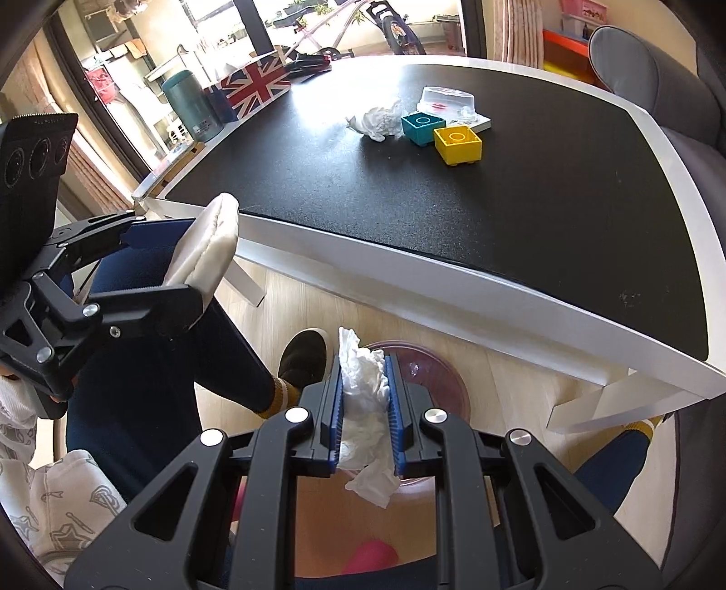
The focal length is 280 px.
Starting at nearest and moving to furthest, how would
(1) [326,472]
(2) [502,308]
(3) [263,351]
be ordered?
(1) [326,472]
(2) [502,308]
(3) [263,351]

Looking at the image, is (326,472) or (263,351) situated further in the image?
(263,351)

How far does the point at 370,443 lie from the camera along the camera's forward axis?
103mm

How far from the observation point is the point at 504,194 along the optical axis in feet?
0.588

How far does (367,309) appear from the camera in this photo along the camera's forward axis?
67.1 cm

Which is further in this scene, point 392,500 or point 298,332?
point 298,332

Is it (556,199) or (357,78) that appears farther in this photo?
(357,78)

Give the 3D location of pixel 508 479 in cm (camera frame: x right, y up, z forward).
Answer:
(4.0, -5.1, 5.7)

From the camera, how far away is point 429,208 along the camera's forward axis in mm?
187

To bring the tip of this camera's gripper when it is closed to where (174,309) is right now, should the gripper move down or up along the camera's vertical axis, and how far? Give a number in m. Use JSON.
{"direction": "up", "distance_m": 0.030}

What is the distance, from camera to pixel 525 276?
144 mm

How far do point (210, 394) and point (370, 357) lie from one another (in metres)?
0.735

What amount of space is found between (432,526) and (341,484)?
20.9 centimetres

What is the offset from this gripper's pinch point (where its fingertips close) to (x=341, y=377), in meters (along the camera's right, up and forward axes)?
(-0.009, 0.006, -0.029)

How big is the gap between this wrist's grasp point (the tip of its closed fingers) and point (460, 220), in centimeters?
11.7

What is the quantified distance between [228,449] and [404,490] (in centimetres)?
53.1

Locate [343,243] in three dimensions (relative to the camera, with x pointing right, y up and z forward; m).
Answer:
(-0.014, 0.037, 0.198)

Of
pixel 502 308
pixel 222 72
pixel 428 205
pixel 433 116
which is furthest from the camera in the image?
pixel 222 72

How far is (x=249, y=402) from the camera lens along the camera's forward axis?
398mm

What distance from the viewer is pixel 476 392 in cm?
51.8

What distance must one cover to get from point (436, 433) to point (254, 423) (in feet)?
2.118

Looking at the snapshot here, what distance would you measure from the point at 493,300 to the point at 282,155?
0.860ft

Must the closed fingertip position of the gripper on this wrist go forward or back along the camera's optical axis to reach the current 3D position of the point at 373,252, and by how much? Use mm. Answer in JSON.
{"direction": "forward", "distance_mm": 60}

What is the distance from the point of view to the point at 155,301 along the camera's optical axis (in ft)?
0.288

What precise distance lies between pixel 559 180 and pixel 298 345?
574 millimetres

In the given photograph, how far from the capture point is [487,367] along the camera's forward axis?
53.7 centimetres

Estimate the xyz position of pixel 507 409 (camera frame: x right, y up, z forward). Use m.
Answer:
(0.296, -0.235, 0.482)
